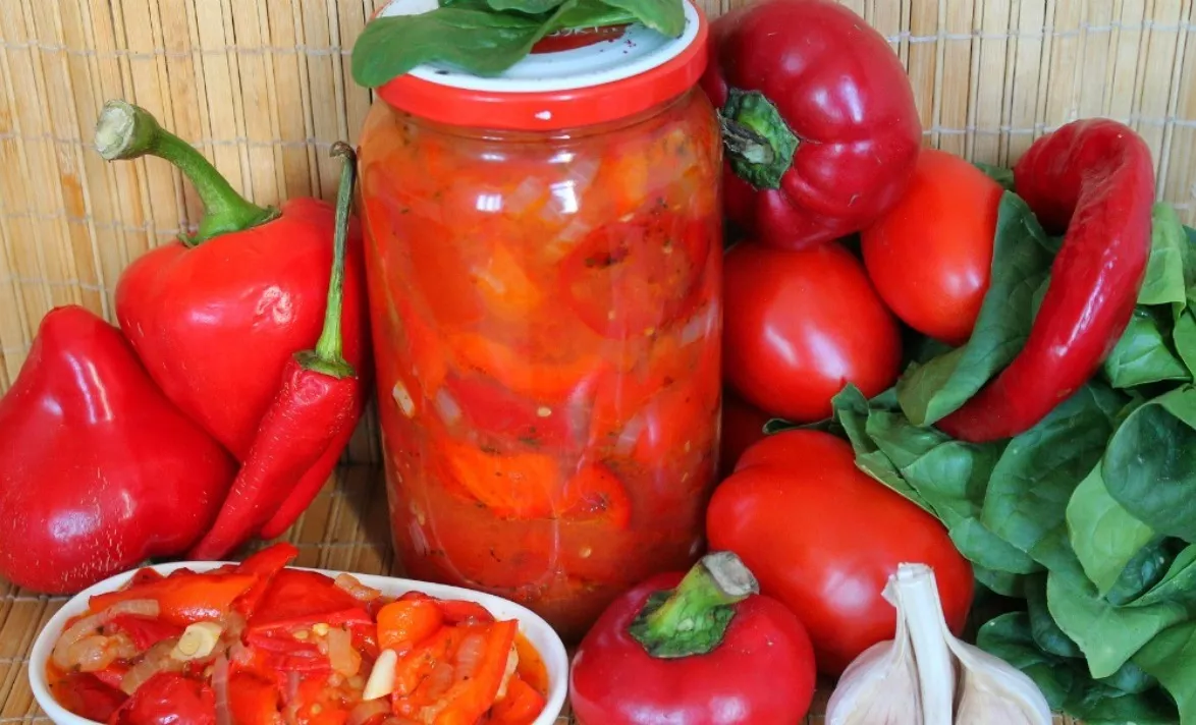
distance from camera to the red bell pepper at pixel x=232, y=294	53 cm.
the red tomato at pixel x=830, y=541 depth value	51 cm.
d(the curved red chili pepper at pixel x=1081, y=272, the long red chili pepper at pixel x=294, y=411)	19 cm.
the glass jar wall at pixel x=547, y=348 camera range	49 cm.
